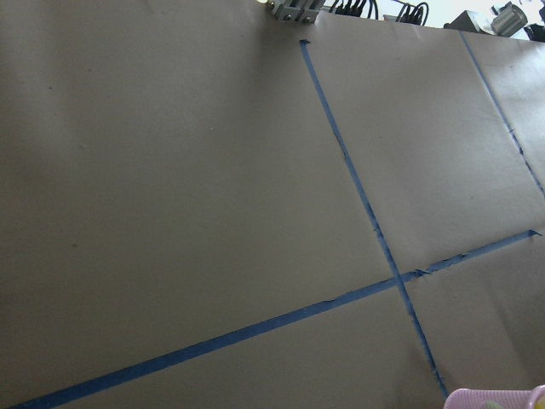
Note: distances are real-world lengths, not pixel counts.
Input: How far do you reckon the spot at (507, 151) is from the spot at (297, 61)?
Output: 0.410 m
Input: Which is the more faraway one, the spot at (530, 192) or the spot at (140, 358)?
Output: the spot at (530, 192)
Input: How far does the camera sit from the spot at (356, 150)?
Output: 0.513 m
Input: Of the spot at (297, 61) and the spot at (134, 297), which is a longer way from the camera?
Output: the spot at (297, 61)
Input: Could you check which is nearer to the camera, the spot at (507, 151) or the spot at (455, 252)?
Output: the spot at (455, 252)
